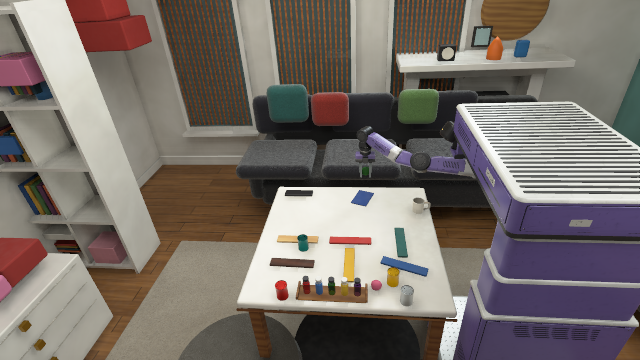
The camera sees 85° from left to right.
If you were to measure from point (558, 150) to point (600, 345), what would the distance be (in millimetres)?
711

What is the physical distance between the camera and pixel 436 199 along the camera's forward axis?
2883mm

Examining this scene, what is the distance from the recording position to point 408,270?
1.645m

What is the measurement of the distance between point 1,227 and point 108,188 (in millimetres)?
770

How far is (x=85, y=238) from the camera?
2785 mm

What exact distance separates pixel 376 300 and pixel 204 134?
304.8cm

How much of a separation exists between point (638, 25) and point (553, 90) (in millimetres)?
785

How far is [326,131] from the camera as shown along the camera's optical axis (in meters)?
3.337

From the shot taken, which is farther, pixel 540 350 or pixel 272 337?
pixel 272 337

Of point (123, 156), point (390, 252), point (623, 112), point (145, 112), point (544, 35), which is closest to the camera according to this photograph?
point (390, 252)

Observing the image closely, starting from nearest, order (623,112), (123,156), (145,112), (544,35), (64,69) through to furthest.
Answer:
(64,69) < (123,156) < (544,35) < (623,112) < (145,112)

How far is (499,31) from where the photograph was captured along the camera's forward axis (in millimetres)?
3168

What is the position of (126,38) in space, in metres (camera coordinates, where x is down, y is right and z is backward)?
(-1.112, -1.521, -2.769)

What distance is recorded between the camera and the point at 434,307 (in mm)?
1477

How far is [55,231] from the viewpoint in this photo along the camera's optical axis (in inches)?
108.88

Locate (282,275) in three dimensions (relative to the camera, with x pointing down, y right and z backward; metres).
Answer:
(0.455, -0.179, -1.678)

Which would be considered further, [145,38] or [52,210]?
[145,38]

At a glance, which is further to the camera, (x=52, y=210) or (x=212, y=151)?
(x=212, y=151)

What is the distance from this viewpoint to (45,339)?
194.3cm

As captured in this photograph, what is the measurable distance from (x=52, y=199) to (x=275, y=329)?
1.952m

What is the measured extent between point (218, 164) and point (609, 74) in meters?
4.168

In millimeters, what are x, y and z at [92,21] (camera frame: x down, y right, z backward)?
(-1236, -1773, -2746)

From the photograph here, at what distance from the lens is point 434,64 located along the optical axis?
2985 millimetres
